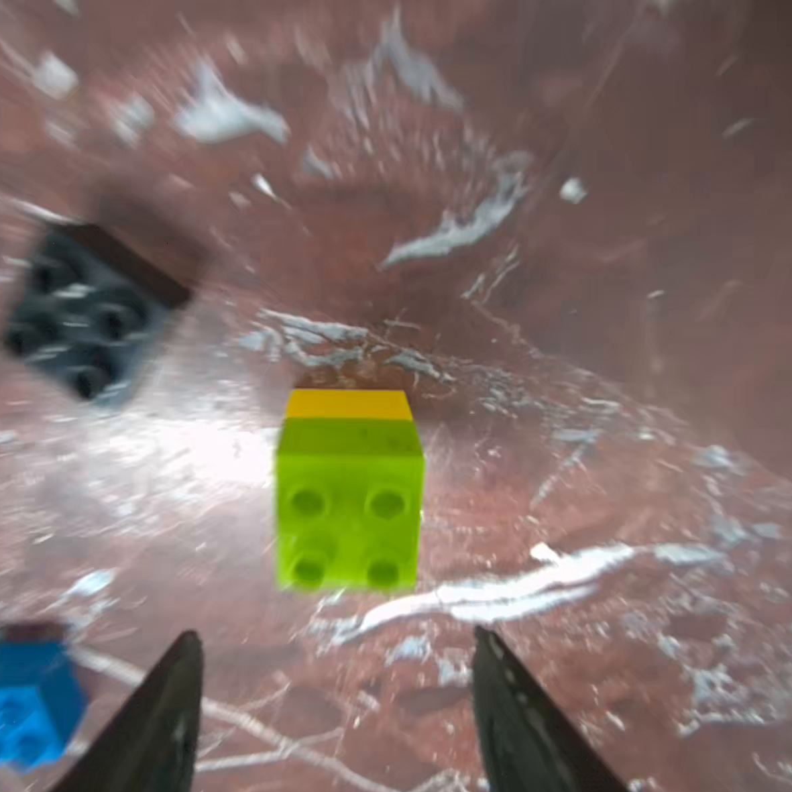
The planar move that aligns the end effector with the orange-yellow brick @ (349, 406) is 0.1 in right and 1.3 in up.
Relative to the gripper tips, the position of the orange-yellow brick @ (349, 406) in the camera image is higher.
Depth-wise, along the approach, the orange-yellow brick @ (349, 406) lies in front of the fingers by 1.6 in.
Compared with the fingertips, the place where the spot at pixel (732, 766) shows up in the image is lower.
